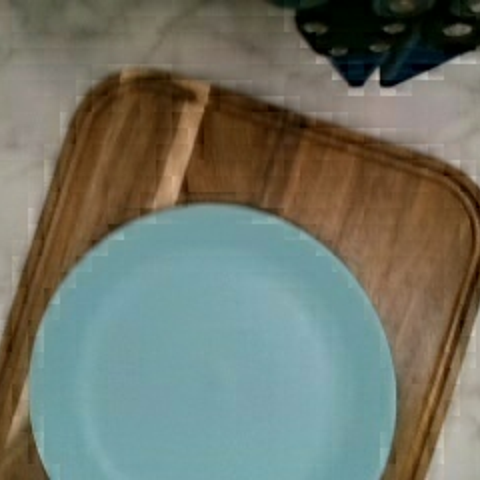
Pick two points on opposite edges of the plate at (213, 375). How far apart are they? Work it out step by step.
Actual size ≈ 24.1 cm
Edges: (37, 342), (387, 342)
Size in pixels = 387 − 37 = 350 px
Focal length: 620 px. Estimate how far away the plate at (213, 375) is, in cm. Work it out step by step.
Depth = focal length × actual size ÷ size in pixels = 620 × 24.1 ÷ 350 = 42.7 cm
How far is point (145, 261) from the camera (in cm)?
43.6
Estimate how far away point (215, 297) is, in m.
0.44
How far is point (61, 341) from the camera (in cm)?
43.4
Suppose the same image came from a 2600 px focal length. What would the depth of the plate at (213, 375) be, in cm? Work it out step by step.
Depth = focal length × actual size ÷ size in pixels = 2600 × 24.1 ÷ 350 = 179.0 cm
